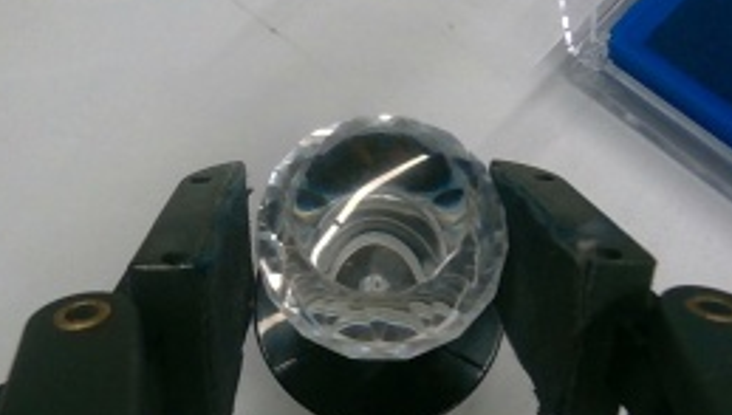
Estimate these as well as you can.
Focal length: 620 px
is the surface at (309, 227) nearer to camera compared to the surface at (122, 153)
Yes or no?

yes

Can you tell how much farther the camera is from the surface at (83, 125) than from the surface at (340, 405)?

~5.2 cm

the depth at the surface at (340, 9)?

~17.7 cm

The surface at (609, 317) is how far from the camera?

~8.1 cm

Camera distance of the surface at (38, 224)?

~15.7 cm

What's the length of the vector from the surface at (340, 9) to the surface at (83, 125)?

~7.8 cm

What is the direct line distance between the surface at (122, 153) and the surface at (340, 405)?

~9.4 cm

